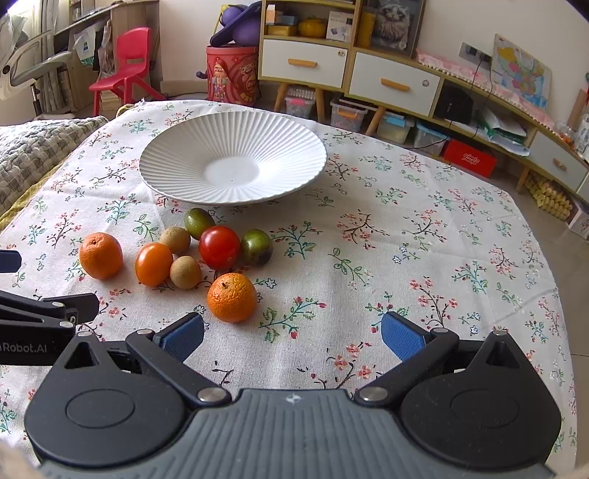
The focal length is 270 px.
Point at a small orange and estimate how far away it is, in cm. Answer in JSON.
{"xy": [232, 297], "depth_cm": 18.1}
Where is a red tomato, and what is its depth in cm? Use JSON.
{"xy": [220, 247], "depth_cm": 21.0}
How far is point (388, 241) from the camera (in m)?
0.27
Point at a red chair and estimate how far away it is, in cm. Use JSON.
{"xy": [127, 63], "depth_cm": 103.1}
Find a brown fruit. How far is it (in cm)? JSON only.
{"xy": [185, 272], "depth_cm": 19.9}
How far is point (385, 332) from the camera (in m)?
0.12
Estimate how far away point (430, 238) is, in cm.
28.5
